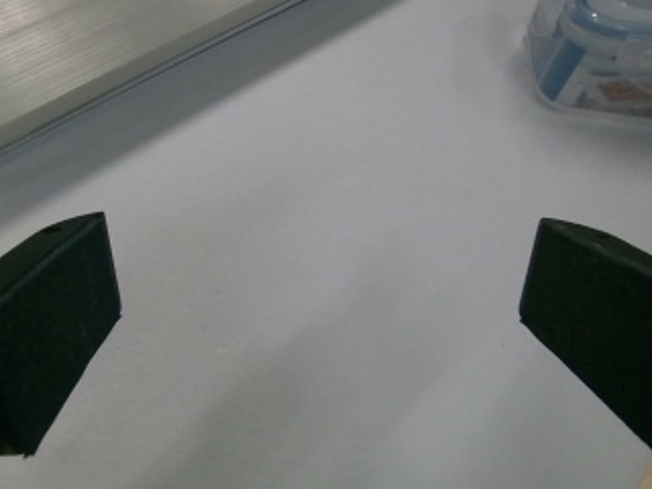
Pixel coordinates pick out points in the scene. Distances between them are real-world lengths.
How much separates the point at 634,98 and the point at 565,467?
0.187 m

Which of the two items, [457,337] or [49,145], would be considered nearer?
[457,337]

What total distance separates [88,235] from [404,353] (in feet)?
0.383

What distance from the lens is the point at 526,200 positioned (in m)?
0.207

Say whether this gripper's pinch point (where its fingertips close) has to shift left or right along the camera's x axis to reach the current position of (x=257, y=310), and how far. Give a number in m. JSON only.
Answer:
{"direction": "left", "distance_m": 0.026}

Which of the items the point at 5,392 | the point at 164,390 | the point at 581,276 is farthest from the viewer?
the point at 164,390

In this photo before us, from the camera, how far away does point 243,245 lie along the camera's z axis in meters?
0.181

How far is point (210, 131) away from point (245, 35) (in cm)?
8.2

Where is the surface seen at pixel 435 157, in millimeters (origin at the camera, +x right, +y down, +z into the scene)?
(52, -42, 218)

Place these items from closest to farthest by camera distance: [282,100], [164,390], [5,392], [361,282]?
[5,392], [164,390], [361,282], [282,100]

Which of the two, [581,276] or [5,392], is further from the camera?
[581,276]

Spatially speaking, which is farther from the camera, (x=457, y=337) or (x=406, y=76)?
(x=406, y=76)

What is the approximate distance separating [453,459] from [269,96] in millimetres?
186

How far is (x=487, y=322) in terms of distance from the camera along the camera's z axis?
17.1cm

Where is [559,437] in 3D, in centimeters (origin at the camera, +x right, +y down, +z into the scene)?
(7.6, 6.3, 15.1)

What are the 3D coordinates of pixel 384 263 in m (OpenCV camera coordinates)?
(0.023, 0.008, 0.182)

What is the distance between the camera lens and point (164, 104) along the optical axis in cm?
22.3

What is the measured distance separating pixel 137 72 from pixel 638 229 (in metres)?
0.249

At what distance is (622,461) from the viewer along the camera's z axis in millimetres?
149

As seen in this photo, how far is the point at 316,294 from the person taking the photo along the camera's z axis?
17.2 cm

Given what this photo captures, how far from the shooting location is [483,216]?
0.200 metres

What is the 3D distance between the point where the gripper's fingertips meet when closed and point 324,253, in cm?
7.0

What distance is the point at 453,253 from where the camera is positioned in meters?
0.188

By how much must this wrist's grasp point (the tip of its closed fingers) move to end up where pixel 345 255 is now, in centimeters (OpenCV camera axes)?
(0.7, 0.3, 7.1)

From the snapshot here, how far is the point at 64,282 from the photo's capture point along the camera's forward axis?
2.84 inches

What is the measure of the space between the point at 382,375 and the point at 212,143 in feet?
0.435

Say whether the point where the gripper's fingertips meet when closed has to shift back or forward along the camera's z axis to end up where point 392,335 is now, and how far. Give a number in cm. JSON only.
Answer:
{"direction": "forward", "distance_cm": 5.3}
